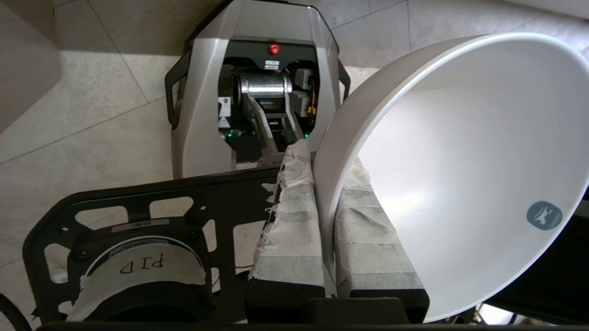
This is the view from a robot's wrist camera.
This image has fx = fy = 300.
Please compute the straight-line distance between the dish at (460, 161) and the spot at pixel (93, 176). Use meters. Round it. 1.17 meters
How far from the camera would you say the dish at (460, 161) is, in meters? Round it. 0.14 meters
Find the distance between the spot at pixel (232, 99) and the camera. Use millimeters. 891 millimeters
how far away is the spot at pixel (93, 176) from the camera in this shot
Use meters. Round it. 1.01 meters
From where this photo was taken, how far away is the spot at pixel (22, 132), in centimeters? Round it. 88 centimeters
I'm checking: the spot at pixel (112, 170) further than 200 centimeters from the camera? no
